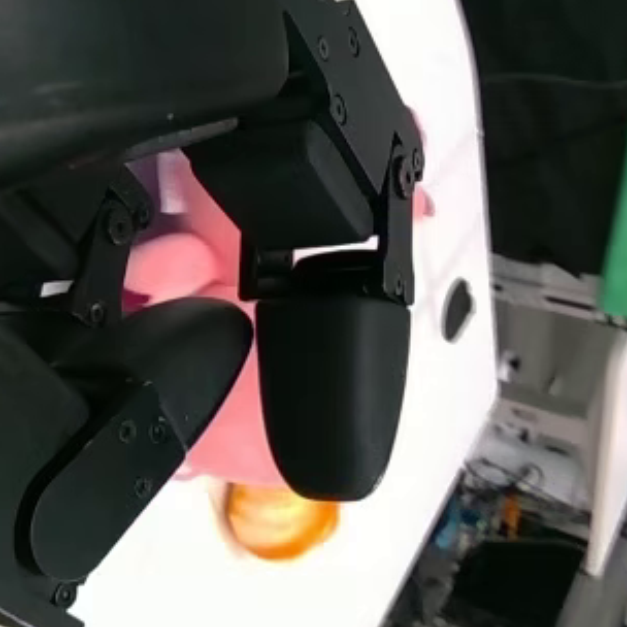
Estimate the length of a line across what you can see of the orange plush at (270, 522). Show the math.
Real span ≈ 6.9 cm
Edge pixels: (219, 507), (327, 539)
Apparent span = √((327 − 219)² + (539 − 507)²) = 113 px
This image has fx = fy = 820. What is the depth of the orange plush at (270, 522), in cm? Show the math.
Distance = focal length × real span ÷ apparent span = 820 × 6.9 ÷ 113 = 50.1 cm
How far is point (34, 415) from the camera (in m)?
0.09
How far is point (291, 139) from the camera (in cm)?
12.1
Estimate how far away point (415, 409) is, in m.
0.72
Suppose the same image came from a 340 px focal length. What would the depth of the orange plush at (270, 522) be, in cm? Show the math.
Distance = focal length × real span ÷ apparent span = 340 × 6.9 ÷ 113 = 20.8 cm
